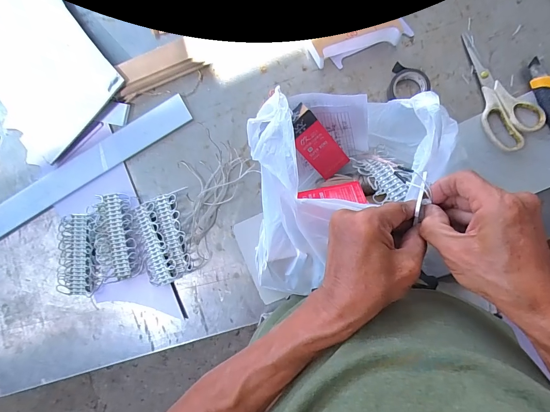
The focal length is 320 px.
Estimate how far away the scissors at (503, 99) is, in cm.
46.8
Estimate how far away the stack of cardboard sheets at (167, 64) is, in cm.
53.5
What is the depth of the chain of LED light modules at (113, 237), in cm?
53.6
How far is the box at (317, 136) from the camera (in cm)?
45.6
